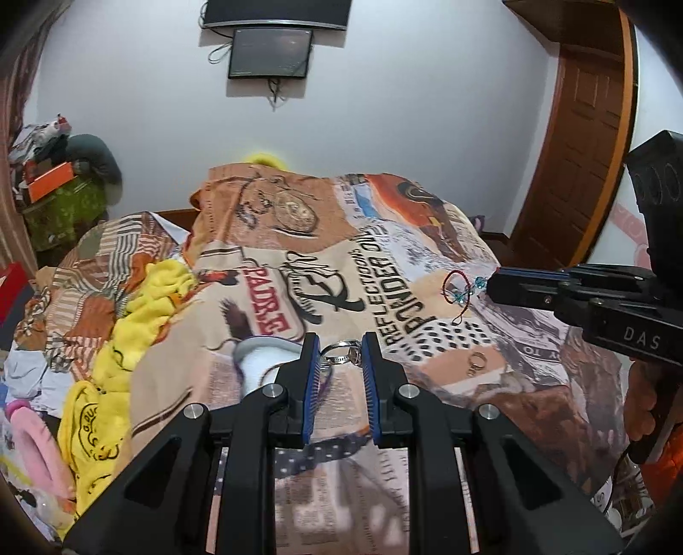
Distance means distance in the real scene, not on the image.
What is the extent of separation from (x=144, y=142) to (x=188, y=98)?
358 mm

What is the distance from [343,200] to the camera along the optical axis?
2.619 feet

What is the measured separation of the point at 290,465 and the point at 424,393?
17.7 cm

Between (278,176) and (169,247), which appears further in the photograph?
(169,247)

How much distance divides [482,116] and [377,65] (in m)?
0.829

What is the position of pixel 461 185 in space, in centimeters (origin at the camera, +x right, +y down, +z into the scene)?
(87.0, -66.3, 170.8)

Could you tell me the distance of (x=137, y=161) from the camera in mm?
1058

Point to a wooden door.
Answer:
(585, 141)

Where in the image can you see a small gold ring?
(476, 363)

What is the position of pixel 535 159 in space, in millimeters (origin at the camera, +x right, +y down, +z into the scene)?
(1614, -969, 1601)

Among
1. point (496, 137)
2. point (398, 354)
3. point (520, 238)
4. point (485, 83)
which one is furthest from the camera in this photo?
point (520, 238)

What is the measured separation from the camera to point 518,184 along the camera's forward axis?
1.807 metres

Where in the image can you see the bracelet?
[459,290]

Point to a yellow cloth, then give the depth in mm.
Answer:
(128, 320), 316 mm

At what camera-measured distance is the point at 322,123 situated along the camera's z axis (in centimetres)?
126.5

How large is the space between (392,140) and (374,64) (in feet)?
1.598

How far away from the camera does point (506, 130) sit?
1.470 m

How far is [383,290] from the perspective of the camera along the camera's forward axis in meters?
0.390

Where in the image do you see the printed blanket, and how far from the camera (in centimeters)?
[384, 265], 44.7 centimeters

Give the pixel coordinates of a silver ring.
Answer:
(342,353)

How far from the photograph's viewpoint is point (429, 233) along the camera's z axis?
2.286ft

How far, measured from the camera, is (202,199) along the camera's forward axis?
54.7 cm

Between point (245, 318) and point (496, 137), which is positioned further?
point (496, 137)
